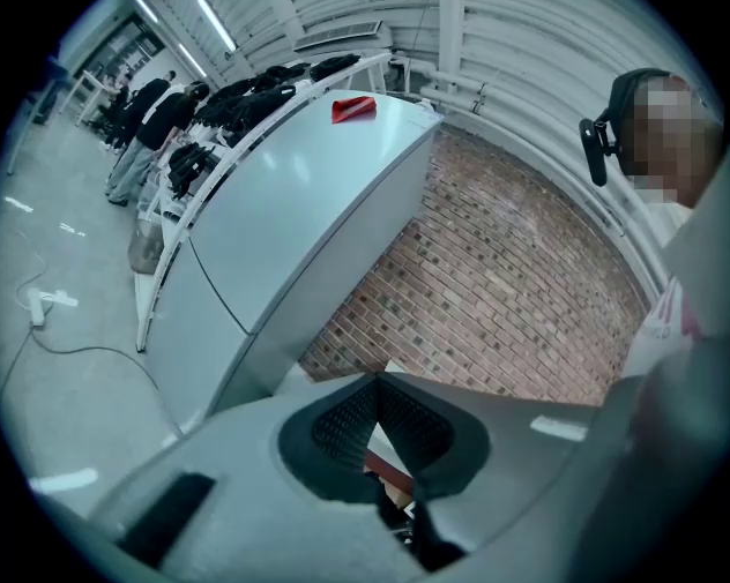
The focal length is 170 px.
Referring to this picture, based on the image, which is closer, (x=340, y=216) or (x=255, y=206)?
(x=340, y=216)

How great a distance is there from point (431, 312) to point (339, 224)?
695mm

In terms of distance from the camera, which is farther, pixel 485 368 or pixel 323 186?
pixel 485 368

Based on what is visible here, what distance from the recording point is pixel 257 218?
0.420 meters

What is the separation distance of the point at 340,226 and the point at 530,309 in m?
1.103

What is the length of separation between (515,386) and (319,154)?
138.0 cm

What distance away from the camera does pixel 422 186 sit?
718 millimetres

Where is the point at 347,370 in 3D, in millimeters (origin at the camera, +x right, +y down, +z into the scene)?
(-101, 437, 923)

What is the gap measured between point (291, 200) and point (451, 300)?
2.808 ft

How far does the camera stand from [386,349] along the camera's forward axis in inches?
35.55

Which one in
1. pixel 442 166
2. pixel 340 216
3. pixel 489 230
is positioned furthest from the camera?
pixel 442 166

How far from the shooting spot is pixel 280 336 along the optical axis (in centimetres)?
55.1

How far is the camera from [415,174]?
0.561 metres

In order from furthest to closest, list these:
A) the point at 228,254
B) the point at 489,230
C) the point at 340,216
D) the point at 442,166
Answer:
the point at 442,166 > the point at 489,230 > the point at 228,254 > the point at 340,216

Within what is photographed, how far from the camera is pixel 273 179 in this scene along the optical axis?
17.13 inches

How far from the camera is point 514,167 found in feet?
2.989

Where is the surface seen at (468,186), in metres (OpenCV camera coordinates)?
(0.693, -0.712, 0.961)

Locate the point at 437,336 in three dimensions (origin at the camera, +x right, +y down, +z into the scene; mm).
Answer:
(378, 239, 862)

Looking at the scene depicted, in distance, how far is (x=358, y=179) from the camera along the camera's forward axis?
387 mm

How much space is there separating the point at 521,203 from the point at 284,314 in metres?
1.515

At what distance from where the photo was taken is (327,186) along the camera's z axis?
1.301 feet

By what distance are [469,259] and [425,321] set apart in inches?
17.28

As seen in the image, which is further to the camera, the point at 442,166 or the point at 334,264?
the point at 442,166
